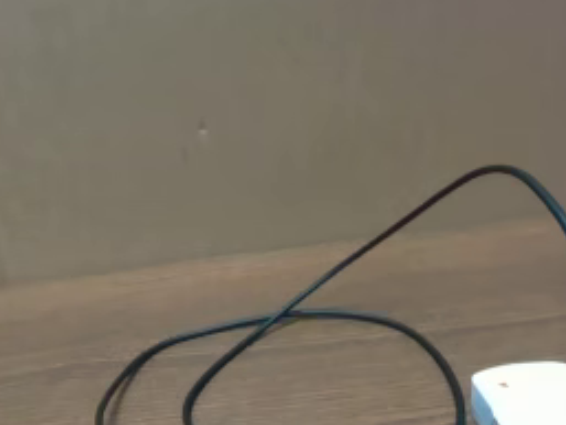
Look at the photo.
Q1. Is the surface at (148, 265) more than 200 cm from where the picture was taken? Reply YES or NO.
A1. NO.

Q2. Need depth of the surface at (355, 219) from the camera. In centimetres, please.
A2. 65.1 cm from the camera.

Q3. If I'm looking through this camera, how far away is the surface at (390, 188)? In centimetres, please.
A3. I'd estimate 64.7 cm.

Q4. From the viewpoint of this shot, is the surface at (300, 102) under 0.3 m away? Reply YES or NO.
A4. NO.

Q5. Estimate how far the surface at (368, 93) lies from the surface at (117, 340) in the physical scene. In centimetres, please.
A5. Just about 28.8 cm.

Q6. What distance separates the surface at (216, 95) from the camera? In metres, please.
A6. About 0.597 m.

